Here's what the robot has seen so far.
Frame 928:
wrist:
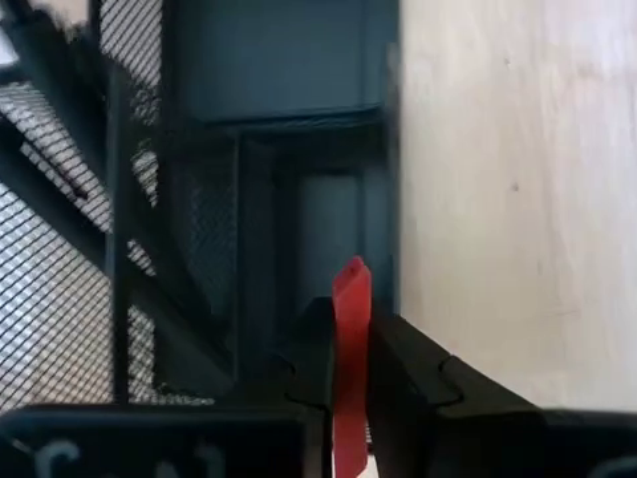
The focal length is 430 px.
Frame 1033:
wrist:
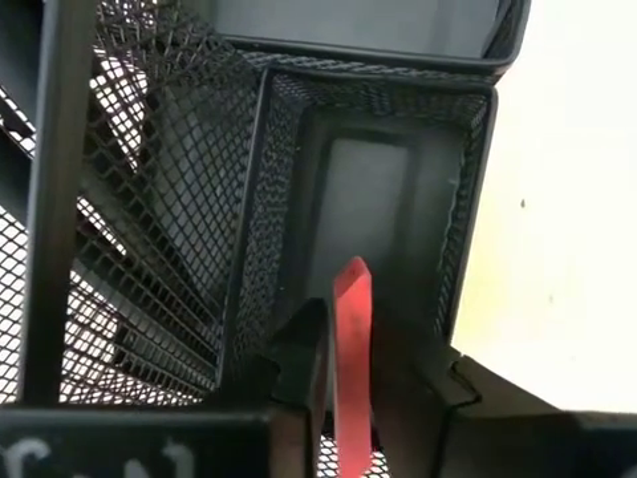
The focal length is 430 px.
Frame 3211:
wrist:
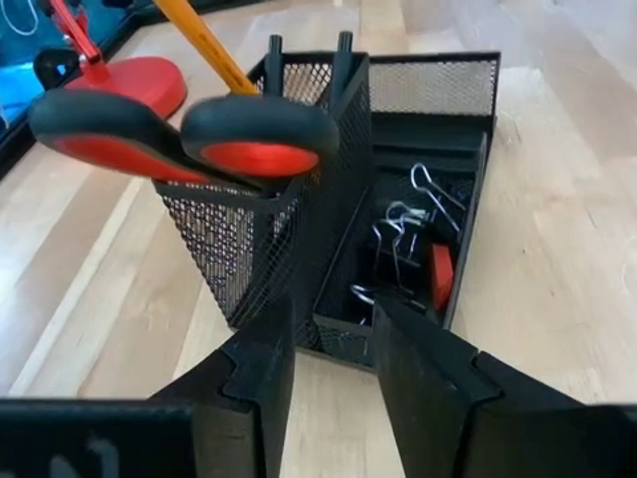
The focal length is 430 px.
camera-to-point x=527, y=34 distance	392 mm.
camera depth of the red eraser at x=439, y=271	201 mm.
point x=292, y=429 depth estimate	178 mm.
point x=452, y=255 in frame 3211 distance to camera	212 mm.
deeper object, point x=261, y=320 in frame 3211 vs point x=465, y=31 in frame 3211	Point x=465, y=31 in frame 3211.
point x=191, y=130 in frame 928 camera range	175 mm.
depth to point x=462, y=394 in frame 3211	63 mm.
